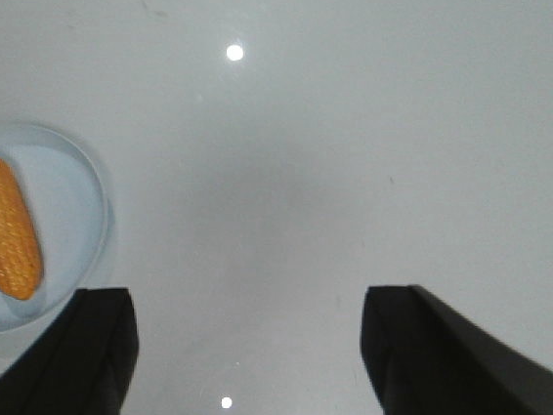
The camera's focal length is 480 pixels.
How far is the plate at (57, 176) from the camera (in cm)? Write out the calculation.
Real size ≈ 18.2 cm
Edges: (19, 125), (19, 326)
Size in the image = 326 − 125 = 201 px
Distance = focal length × real size ÷ size in the image = 480 × 18.2 ÷ 201 = 43.5 cm
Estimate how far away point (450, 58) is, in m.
0.444
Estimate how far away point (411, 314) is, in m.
0.097
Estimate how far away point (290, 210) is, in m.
0.420
